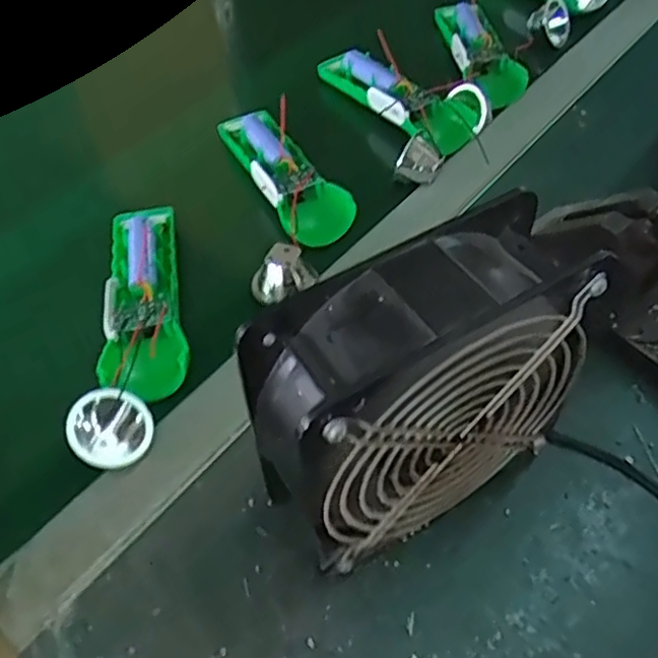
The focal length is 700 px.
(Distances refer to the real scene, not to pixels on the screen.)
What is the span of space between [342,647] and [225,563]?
69mm

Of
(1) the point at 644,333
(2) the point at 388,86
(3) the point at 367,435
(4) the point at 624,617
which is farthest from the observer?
(2) the point at 388,86

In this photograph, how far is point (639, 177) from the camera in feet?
1.577

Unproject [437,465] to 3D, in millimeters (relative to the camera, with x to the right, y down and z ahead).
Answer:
(48, 60, 311)

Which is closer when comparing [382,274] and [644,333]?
[382,274]

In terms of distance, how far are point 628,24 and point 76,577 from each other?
1.642 feet

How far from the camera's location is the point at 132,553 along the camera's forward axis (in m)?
0.350

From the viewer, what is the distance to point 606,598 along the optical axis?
1.089ft

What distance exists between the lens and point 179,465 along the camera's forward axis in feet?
1.234

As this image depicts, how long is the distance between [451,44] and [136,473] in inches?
15.44

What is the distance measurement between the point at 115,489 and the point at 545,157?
382 mm

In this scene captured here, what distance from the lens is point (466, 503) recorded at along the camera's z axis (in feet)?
1.194

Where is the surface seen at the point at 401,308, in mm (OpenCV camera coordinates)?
(27, -8, 257)

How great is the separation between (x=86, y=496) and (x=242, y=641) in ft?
0.364

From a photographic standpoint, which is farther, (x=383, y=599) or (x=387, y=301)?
(x=383, y=599)

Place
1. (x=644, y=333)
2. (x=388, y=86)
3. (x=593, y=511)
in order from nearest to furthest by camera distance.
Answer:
1. (x=593, y=511)
2. (x=644, y=333)
3. (x=388, y=86)

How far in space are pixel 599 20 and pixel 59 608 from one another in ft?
1.730

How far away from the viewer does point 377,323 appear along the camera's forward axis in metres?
0.255

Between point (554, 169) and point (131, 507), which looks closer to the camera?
point (131, 507)

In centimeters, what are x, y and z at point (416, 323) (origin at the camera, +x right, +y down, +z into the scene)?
(3.1, -0.2, 25.2)

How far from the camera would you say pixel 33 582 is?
34.0 centimetres

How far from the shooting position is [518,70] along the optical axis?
20.00 inches

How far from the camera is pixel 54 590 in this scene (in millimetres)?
338
